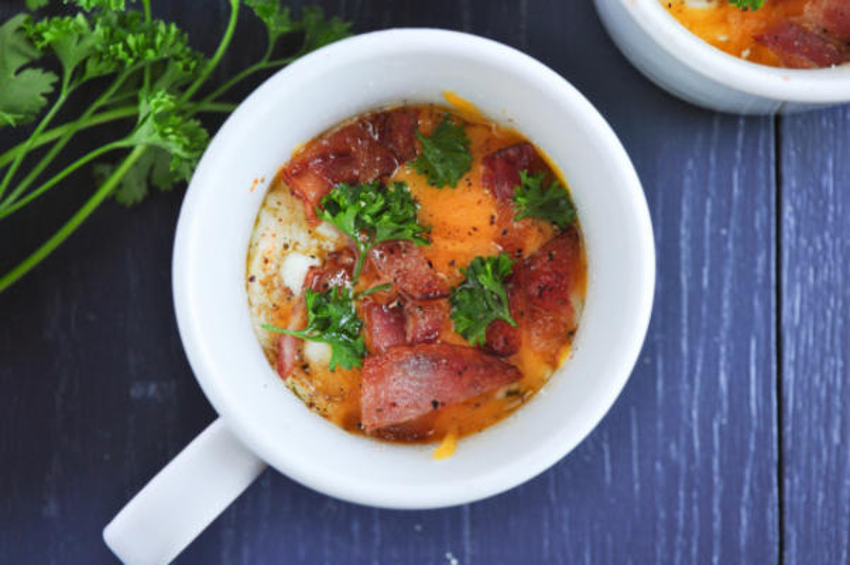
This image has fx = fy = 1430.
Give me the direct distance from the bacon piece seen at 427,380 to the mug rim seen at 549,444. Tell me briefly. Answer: 3.3 cm or so.
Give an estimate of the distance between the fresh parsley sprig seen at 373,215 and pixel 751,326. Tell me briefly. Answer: About 10.7 cm apart.
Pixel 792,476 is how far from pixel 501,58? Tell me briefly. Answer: Straight line: 13.7 cm.
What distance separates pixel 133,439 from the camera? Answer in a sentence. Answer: Pixel 133,439 sits about 35.6 cm away.
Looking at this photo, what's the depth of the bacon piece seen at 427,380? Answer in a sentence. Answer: I'd estimate 31.8 cm.
